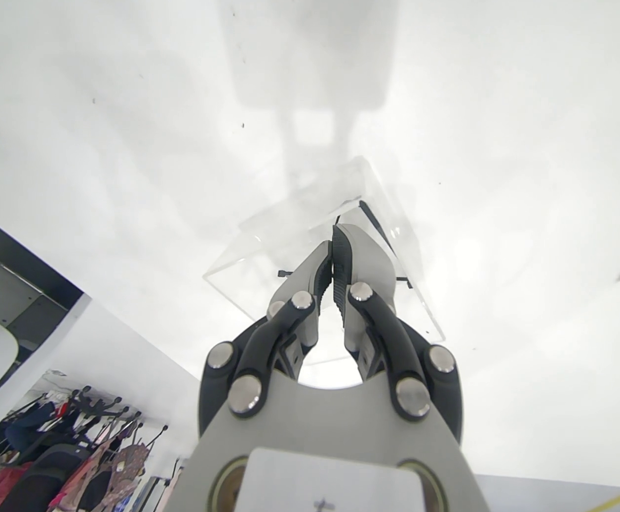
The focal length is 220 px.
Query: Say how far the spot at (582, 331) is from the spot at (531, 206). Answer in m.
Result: 0.126
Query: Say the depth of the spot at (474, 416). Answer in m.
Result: 0.259
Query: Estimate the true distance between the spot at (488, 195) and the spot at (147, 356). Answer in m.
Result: 2.350
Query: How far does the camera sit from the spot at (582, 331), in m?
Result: 0.147
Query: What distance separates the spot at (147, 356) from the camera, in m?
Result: 1.888
